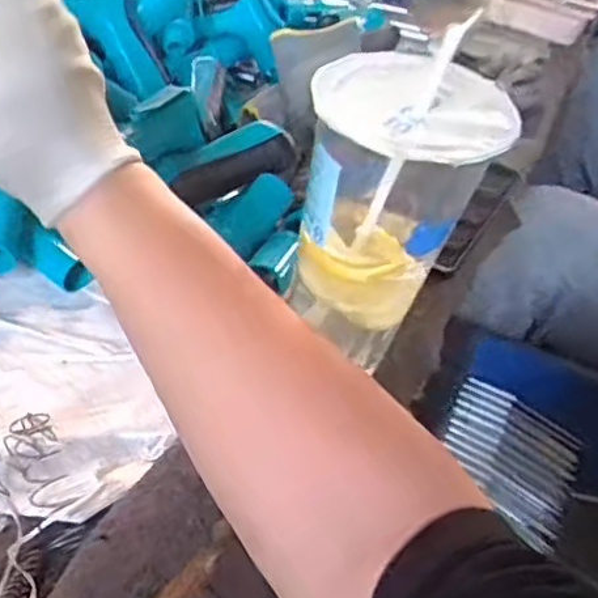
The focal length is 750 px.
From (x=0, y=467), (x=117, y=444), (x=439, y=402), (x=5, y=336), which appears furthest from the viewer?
(x=439, y=402)

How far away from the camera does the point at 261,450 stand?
33.1cm

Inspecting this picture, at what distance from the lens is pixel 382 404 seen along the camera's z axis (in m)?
0.333

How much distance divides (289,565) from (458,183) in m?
0.199

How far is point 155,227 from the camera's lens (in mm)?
317

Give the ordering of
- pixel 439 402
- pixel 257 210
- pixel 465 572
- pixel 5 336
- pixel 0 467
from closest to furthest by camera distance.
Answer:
pixel 465 572
pixel 0 467
pixel 5 336
pixel 257 210
pixel 439 402

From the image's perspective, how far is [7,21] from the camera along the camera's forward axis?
11.53 inches

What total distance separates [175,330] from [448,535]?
14.0cm

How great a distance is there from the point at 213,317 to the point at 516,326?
30.53 inches

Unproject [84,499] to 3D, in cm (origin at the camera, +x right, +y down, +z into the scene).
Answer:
(-11.8, 11.1, 39.3)

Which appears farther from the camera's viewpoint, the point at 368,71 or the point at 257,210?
the point at 257,210

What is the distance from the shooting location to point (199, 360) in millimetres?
332

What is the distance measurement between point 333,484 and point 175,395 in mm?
82

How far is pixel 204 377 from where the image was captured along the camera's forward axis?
334mm

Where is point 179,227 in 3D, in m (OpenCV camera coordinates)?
(-0.052, -0.030, 0.319)

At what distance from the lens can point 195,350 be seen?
332 mm

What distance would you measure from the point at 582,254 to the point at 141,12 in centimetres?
59.3

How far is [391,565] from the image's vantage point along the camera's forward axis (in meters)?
0.299

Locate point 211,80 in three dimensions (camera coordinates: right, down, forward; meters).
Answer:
(-0.084, -0.197, 0.700)

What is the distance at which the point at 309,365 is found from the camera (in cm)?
32.0

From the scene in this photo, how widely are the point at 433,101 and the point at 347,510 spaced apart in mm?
188

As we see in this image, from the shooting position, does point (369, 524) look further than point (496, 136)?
No

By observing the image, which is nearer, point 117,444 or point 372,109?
point 372,109
